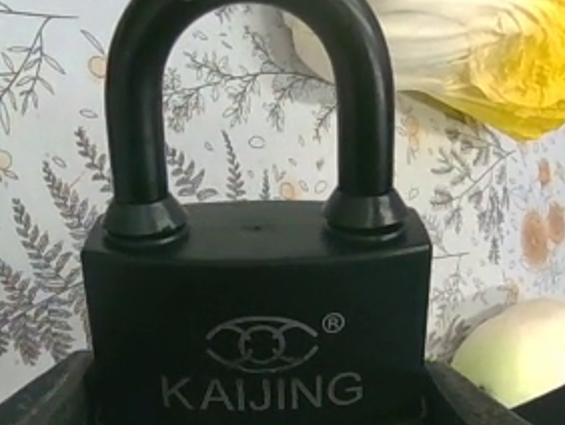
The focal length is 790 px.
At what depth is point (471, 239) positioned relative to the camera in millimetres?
481

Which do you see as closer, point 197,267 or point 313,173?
point 197,267

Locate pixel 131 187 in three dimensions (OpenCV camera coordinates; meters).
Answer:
(-0.023, -0.004, 0.118)

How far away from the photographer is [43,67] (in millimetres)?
274

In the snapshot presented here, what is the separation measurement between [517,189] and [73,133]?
348 mm

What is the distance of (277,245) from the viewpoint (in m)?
0.116

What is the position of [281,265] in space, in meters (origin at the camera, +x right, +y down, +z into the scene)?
(0.000, 0.008, 0.112)

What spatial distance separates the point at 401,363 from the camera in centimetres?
12.1

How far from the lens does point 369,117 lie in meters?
0.115

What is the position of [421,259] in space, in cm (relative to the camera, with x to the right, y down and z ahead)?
(2.0, 0.7, 11.6)

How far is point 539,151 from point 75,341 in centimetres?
40.5

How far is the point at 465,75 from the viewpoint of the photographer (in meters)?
0.397

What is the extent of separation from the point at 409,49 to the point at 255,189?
8.9cm

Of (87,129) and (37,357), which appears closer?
(37,357)

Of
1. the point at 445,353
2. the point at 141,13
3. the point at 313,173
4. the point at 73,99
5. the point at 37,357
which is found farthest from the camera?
the point at 445,353

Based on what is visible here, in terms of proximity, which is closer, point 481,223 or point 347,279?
point 347,279

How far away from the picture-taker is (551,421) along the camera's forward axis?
152 millimetres

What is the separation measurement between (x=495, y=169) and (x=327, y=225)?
16.33 inches

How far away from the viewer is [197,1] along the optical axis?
4.38 inches

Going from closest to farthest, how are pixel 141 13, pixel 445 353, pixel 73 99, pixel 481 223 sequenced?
1. pixel 141 13
2. pixel 73 99
3. pixel 445 353
4. pixel 481 223

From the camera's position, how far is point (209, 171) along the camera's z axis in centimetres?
32.5

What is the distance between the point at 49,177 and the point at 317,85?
16.0cm

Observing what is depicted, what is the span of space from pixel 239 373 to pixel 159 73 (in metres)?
0.046
